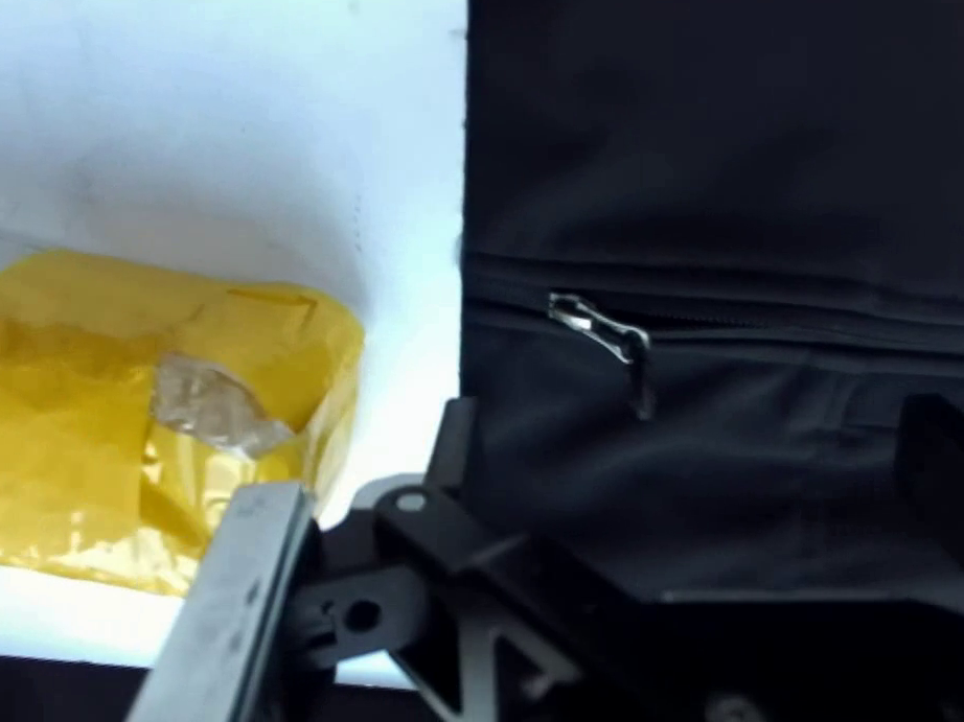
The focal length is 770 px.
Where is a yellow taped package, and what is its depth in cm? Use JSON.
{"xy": [117, 389], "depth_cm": 15.2}
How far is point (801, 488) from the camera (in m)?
0.22
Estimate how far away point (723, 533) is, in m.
0.23
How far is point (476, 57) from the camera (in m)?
0.18
